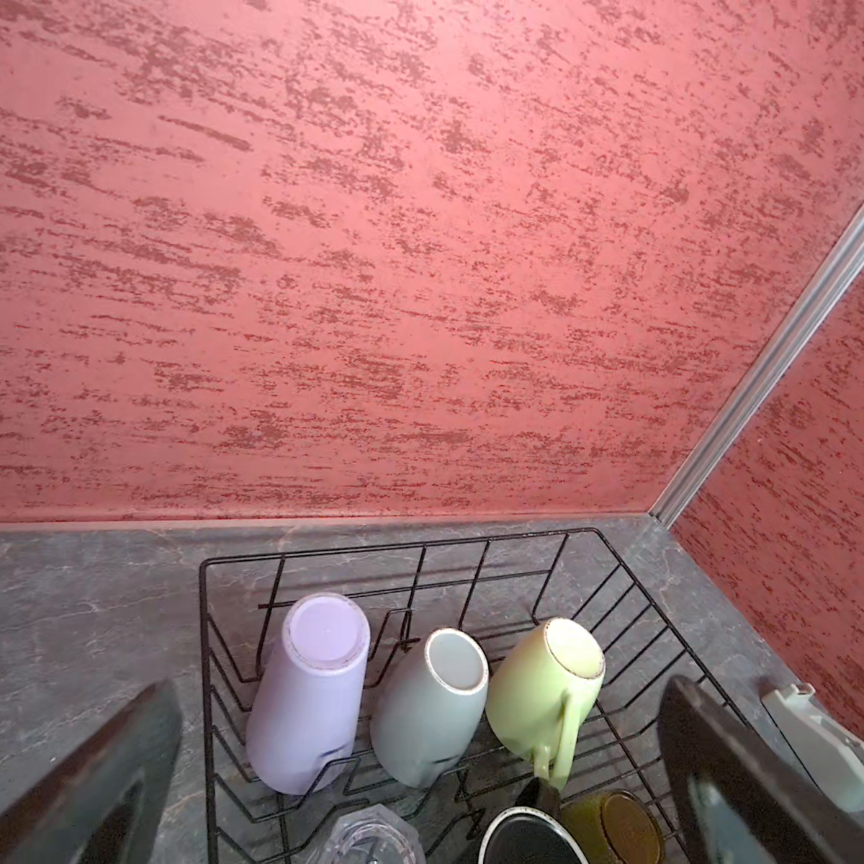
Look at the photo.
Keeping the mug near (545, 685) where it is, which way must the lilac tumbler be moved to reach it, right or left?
right
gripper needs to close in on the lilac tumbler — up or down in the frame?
down
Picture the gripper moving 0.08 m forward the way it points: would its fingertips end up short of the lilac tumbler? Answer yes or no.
Yes.
